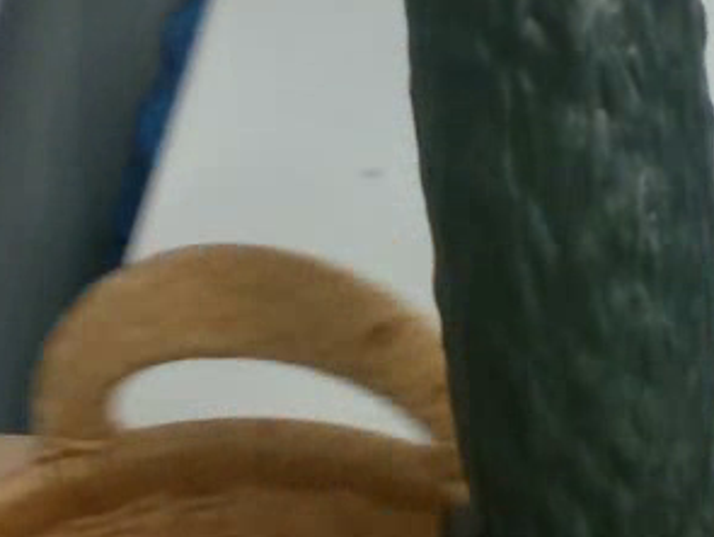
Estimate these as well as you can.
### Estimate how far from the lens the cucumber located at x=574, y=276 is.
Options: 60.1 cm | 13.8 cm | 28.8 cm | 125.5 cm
13.8 cm

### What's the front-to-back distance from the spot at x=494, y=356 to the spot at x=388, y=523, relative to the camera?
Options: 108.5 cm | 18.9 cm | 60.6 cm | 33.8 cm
18.9 cm

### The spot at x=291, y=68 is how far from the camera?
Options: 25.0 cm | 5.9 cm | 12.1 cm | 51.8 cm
51.8 cm

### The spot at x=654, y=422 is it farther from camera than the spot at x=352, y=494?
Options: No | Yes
No

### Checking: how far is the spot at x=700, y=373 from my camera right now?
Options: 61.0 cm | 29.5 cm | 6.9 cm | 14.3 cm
14.3 cm

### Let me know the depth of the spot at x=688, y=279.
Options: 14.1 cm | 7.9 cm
14.1 cm

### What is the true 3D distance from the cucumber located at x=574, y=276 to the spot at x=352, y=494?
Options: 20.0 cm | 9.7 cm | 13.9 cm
20.0 cm

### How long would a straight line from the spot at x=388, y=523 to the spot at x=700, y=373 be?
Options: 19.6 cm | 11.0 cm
19.6 cm

